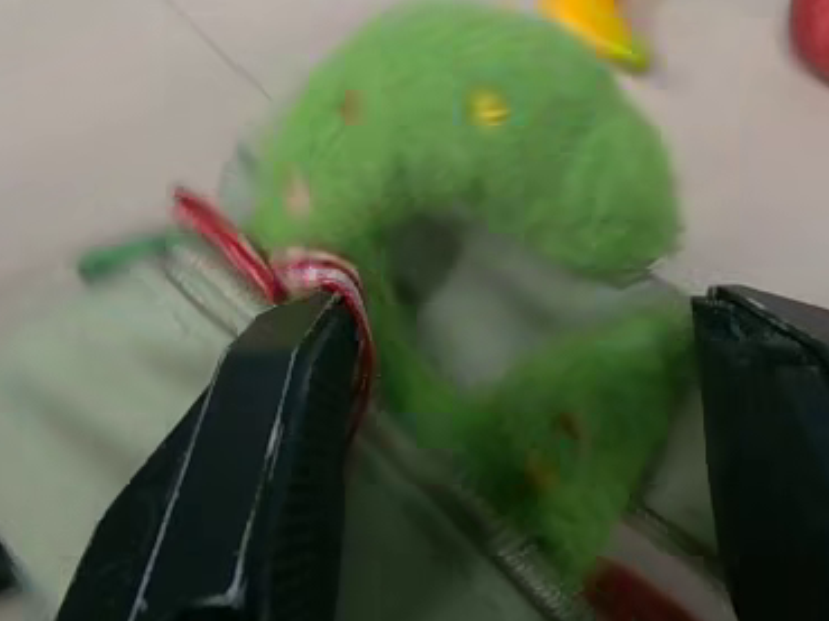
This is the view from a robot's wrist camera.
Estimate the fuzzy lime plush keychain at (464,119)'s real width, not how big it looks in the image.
6.3 cm

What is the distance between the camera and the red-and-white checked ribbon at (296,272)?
11.0 cm

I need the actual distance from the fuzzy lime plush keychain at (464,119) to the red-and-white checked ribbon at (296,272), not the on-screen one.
2.8 cm

